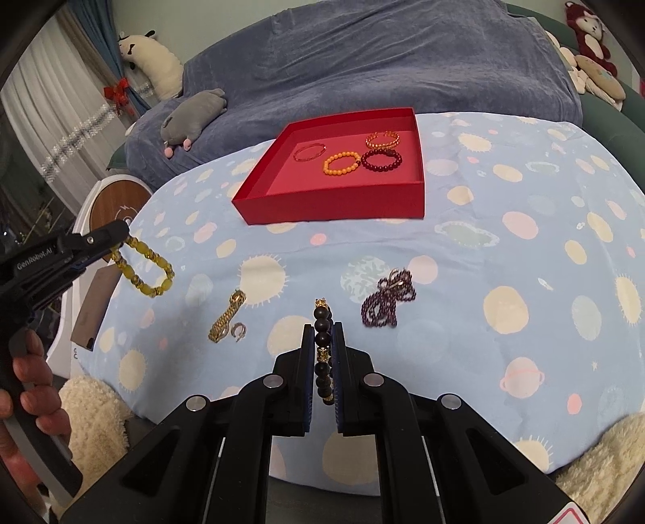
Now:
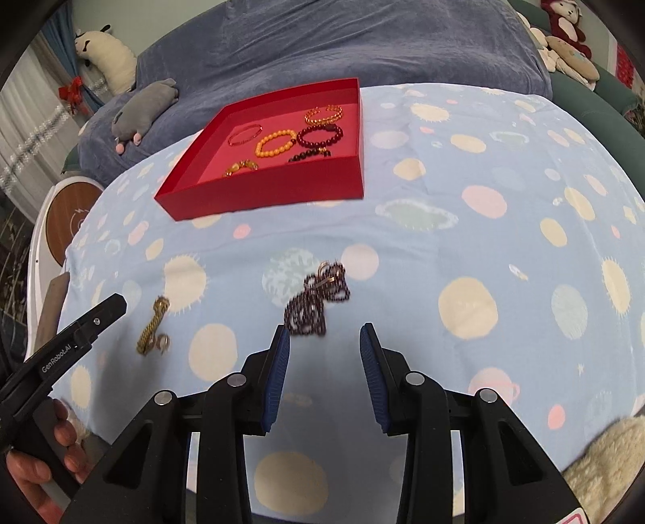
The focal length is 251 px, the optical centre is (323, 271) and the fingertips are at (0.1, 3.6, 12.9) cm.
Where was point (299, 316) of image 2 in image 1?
[374, 311]
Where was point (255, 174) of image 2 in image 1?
[329, 191]
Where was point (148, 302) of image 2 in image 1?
[222, 295]
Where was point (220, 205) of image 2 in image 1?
[295, 214]
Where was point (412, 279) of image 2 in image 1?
[464, 286]
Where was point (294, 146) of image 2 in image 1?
[360, 168]
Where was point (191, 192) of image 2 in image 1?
[266, 200]
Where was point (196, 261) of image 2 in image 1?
[277, 261]
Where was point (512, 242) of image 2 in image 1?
[541, 259]
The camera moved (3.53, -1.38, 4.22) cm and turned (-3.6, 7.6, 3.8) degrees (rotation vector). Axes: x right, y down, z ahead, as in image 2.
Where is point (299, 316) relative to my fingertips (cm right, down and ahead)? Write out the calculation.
Match in image 1: (374, 311)
Lens distortion: small
Corrected for the turn = (374, 311) rotated by (3.6, -7.6, -3.8) degrees = (342, 292)
Shift in x = 342 - 299 = 43 px
Pixels from centre = 342 - 323 = 19 px
Depth = (focal length * move right - pixels from centre * move ahead) / shift = (251 * 3.53 - 19 * 4.22) / 43 = (886.03 - 80.18) / 43 = 805.85 / 43 = 18.7 cm
Right of the camera = (x - centre x) * depth / focal length = (299 - 323) * 18.7 / 251 = -1.8 cm
Down from the camera = (y - centre y) * depth / focal length = (316 - 271) * 18.7 / 251 = 3.4 cm
Offset = (right, down, depth) - fingertips = (-1.8, 3.4, 18.7) - (0.1, 3.6, 12.9) = (-1.9, -0.2, 5.8) cm
Is that point where the fingertips would close? no
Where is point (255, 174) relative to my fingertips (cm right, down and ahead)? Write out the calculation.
Match in image 1: (329, 191)
Lens distortion: too large to triangulate
Depth by eye ≈ 21.0 cm
Right of the camera ≈ -6.2 cm
Down from the camera ≈ -8.8 cm
Offset = (right, down, depth) - fingertips = (-6.2, -8.8, 21.0) - (0.1, 3.6, 12.9) = (-6.3, -12.4, 8.1) cm
Is that point where the fingertips would close? no
